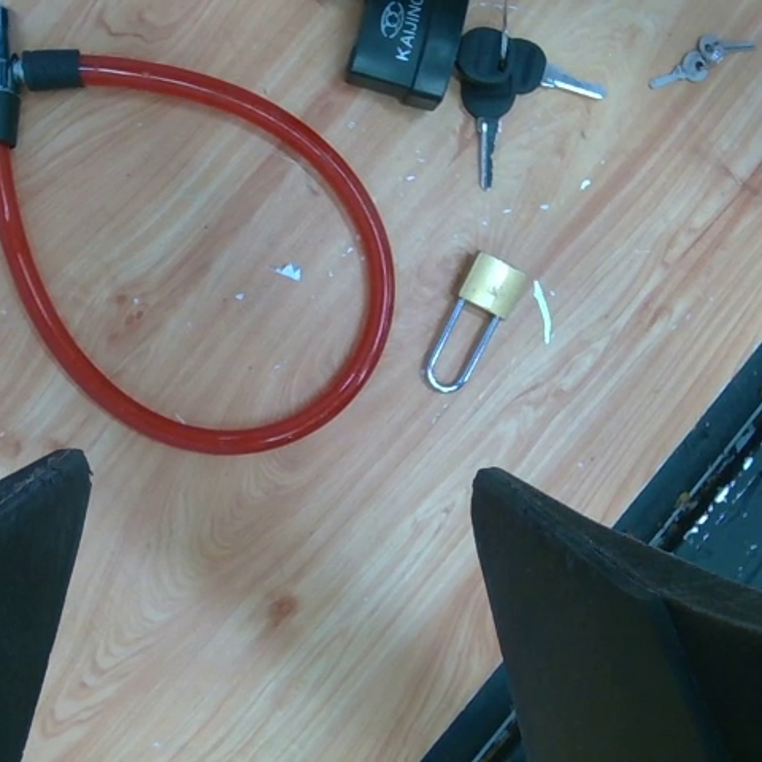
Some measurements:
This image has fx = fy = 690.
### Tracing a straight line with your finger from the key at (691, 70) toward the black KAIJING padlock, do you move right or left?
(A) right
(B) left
B

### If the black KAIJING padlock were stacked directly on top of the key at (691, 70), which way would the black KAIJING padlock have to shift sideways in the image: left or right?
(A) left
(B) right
B

